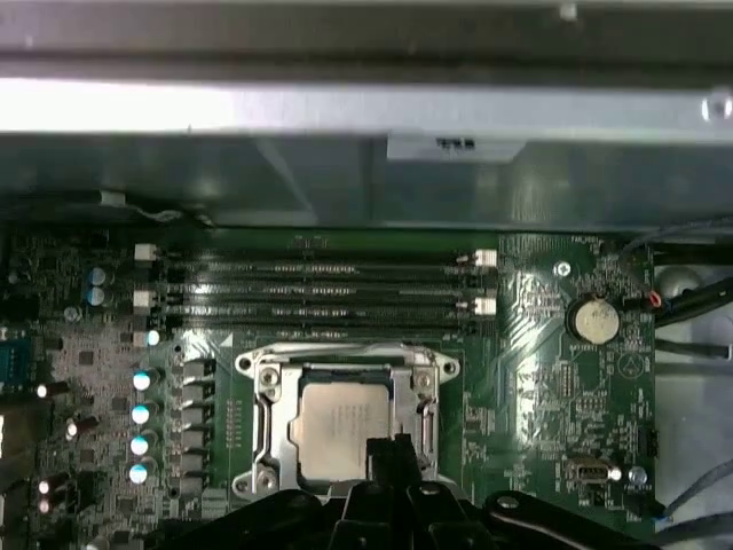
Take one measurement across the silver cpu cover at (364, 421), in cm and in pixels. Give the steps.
Real size ≈ 8.2 cm
Edges: (254, 421), (436, 421)
Size in pixels = 436 - 254 = 182 px
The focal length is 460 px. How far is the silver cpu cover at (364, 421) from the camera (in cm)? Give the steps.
Distance = focal length * real size / size in pixels = 460 * 8.2 / 182 = 20.7 cm
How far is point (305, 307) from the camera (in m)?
0.209
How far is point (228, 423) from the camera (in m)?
0.208
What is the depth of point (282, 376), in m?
0.204
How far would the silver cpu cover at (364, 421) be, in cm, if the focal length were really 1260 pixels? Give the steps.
Distance = focal length * real size / size in pixels = 1260 * 8.2 / 182 = 56.8 cm
